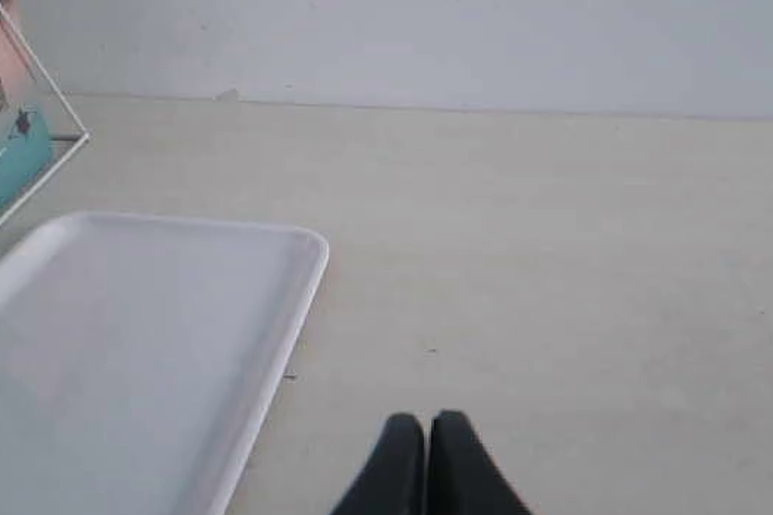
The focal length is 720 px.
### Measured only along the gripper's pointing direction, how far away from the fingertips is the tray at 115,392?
That'd be 22.5 cm.

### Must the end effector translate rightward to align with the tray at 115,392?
no

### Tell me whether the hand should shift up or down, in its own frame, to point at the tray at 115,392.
Move the gripper down.

